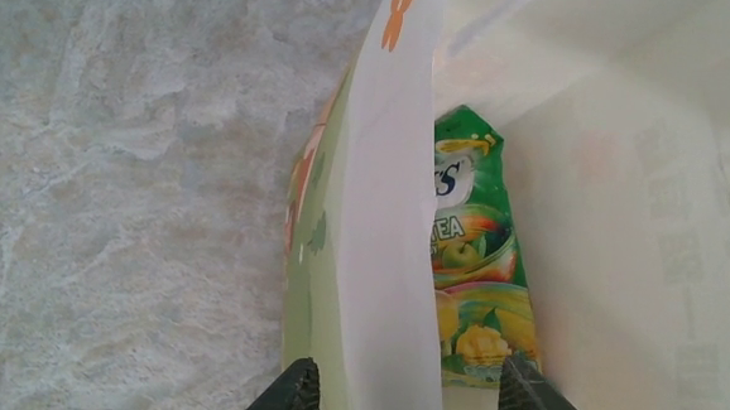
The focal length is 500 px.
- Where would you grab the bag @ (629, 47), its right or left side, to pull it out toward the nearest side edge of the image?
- right
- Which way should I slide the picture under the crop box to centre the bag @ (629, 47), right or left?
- left
